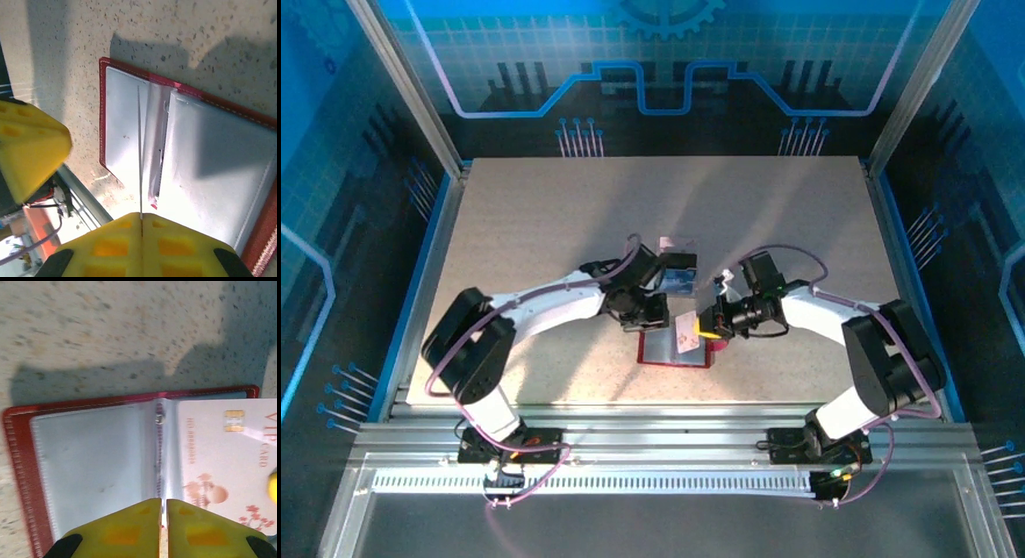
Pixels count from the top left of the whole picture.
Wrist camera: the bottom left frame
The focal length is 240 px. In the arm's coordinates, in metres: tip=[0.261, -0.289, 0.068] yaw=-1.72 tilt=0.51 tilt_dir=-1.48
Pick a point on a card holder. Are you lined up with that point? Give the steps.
Card holder: at (88, 455)
Where the gripper would land: (123, 459)
Gap right in the image ≈ -0.019 m
Gap up in the image ≈ 0.006 m
Image right, in the arm's axes = (cos(yaw), sin(yaw)) = (cos(-1.72), sin(-1.72)) = (-0.149, -0.989)
Image up, in the arm's axes = (-sin(yaw), cos(yaw)) = (0.989, -0.149)
Move = gap right × image right + gap up × image up = -0.019 × (-0.149, -0.989) + 0.006 × (0.989, -0.149) = (0.009, 0.018) m
Goal = tip + move = (0.261, -0.289) + (0.009, 0.018) = (0.270, -0.271) m
Distance to move = √(0.009² + 0.018²) = 0.02012 m
Lined up (within 0.02 m)? 0.02012 ≥ 0.02, so no
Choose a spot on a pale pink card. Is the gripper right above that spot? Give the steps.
Pale pink card: at (227, 461)
Where the gripper would land: (123, 459)
Gap right in the image ≈ 0.046 m
Gap up in the image ≈ 0.003 m
Image right, in the arm's axes = (cos(yaw), sin(yaw)) = (cos(-1.72), sin(-1.72)) = (-0.149, -0.989)
Image up, in the arm's axes = (-sin(yaw), cos(yaw)) = (0.989, -0.149)
Move = gap right × image right + gap up × image up = 0.046 × (-0.149, -0.989) + 0.003 × (0.989, -0.149) = (-0.004, -0.046) m
Goal = tip + move = (0.261, -0.289) + (-0.004, -0.046) = (0.257, -0.335) m
Distance to move = √((-0.004)² + (-0.046)²) = 0.046 m
Lined up (within 0.02 m)? 0.046 ≥ 0.02, so no
